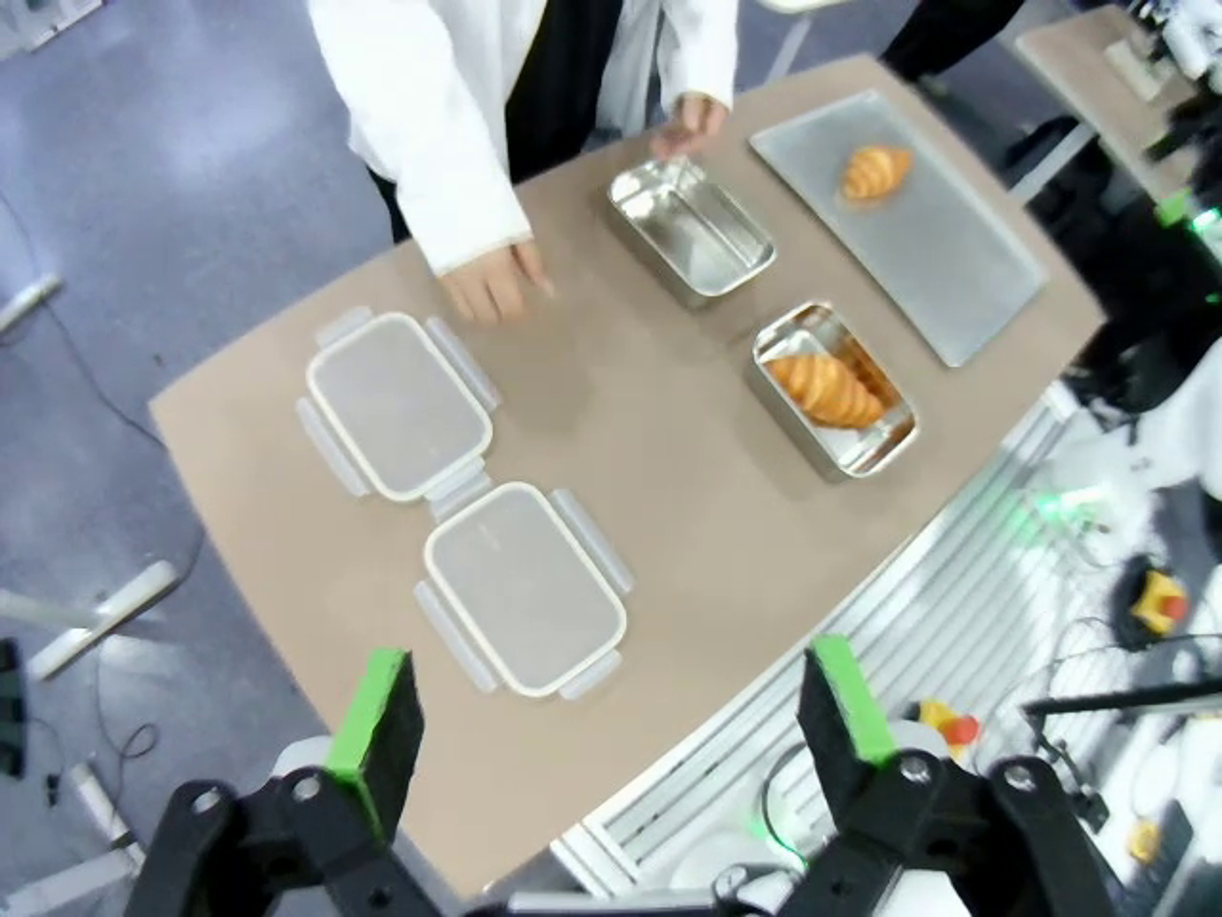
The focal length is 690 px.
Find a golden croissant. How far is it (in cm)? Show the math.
Position in the image: (816, 381)
Edge pixels: (790, 355), (862, 427)
Span in pixels = √((862 − 790)² + (427 − 355)²) = 102 px
True span ≈ 11.3 cm
Distance from the camera = focal length × true span / span in pixels = 690 × 11.3 / 102 = 76.4 cm
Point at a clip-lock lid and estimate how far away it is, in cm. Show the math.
Position in the image: (388, 392)
Edge pixels: (344, 442), (452, 367)
Span in pixels = √((452 − 344)² + (442 − 367)²) = 131 px
True span ≈ 13.3 cm
Distance from the camera = focal length × true span / span in pixels = 690 × 13.3 / 131 = 70.1 cm
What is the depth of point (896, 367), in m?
0.79
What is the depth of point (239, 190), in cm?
169.0
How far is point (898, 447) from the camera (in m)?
0.68
